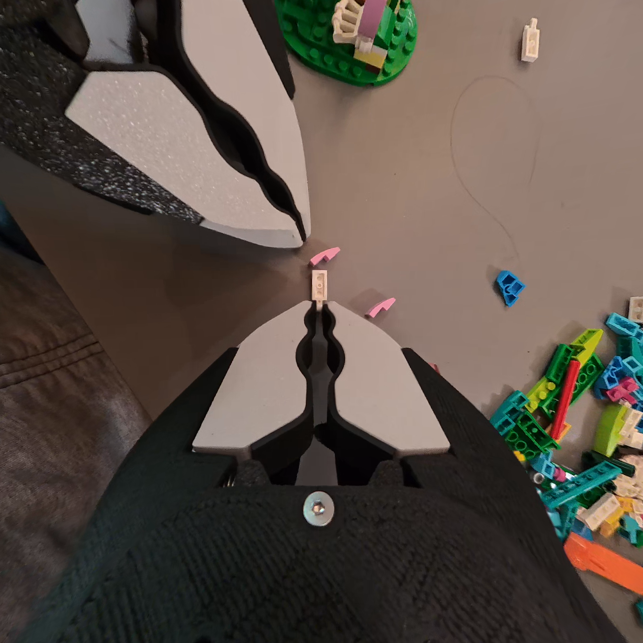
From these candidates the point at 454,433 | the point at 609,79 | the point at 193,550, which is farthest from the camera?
the point at 609,79

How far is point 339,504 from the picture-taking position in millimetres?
51

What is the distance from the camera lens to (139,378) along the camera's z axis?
13.7 cm

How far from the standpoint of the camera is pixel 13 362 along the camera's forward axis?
0.154m

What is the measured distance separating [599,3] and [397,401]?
288 mm

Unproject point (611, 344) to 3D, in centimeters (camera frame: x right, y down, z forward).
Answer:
(18.7, 1.5, 17.4)

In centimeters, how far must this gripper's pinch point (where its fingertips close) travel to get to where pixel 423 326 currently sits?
6.2

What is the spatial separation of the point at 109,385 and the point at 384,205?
0.728 feet

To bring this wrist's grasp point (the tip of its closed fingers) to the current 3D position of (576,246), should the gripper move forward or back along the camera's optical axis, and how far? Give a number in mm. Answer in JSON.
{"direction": "forward", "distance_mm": 25}

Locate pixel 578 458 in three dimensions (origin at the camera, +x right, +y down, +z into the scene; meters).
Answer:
(0.162, 0.086, 0.170)

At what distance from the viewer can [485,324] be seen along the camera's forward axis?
162 millimetres

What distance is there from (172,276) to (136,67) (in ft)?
0.280

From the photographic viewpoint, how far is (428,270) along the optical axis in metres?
0.157

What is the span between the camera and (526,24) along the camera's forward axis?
164 mm

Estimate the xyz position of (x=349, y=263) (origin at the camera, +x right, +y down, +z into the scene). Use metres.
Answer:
(0.016, -0.033, 0.151)

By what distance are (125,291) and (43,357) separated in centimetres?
8.9

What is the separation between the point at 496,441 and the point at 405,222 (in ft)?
0.409

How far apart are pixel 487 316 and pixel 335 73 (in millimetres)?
161

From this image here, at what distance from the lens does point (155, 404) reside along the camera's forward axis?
0.138 metres

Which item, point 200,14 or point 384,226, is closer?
point 200,14

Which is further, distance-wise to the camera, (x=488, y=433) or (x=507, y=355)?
(x=507, y=355)

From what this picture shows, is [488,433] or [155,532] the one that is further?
[488,433]

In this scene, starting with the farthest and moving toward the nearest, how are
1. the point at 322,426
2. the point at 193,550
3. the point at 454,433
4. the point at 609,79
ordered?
the point at 609,79 → the point at 322,426 → the point at 454,433 → the point at 193,550

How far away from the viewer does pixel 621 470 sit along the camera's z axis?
156mm

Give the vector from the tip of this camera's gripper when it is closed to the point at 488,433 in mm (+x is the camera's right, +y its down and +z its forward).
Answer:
(42, 36, -77)

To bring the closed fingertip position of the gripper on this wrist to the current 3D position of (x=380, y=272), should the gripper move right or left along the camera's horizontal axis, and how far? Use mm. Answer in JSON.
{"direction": "right", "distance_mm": 34}

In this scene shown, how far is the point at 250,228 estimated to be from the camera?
0.110m
